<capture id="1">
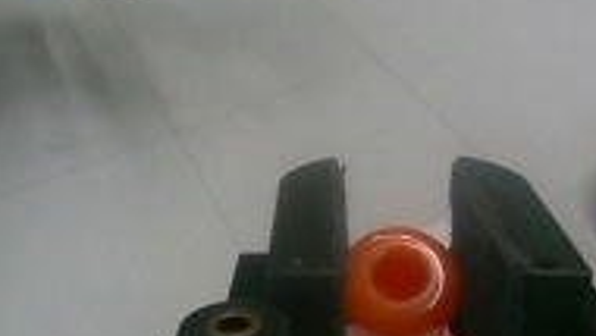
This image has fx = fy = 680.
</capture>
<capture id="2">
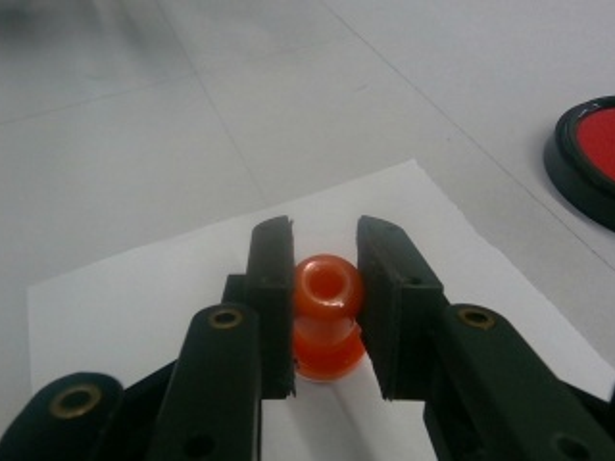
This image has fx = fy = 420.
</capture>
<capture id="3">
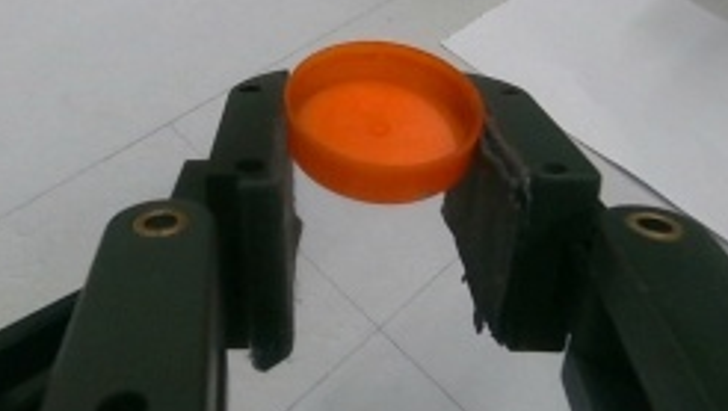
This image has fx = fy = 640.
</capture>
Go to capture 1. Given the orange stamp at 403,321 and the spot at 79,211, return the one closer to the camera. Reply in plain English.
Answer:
The orange stamp at 403,321, by the look of it.
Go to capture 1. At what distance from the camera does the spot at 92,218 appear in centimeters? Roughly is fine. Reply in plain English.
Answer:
25 cm, roughly.
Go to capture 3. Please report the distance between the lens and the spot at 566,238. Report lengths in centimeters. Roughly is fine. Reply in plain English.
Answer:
8 cm.
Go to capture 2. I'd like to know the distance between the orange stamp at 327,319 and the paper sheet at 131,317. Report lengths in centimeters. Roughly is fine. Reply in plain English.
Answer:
Roughly 7 cm.
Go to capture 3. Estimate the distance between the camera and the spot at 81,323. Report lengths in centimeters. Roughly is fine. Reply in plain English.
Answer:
Around 6 cm.
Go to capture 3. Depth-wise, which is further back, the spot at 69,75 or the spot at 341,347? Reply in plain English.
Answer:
Probably the spot at 69,75.
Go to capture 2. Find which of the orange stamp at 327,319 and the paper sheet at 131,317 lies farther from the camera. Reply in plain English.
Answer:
The farther one is the paper sheet.
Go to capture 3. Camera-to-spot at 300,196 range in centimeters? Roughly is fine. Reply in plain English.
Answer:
The depth is 19 cm.
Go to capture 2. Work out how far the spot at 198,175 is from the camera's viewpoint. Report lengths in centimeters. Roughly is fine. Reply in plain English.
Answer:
17 cm, roughly.
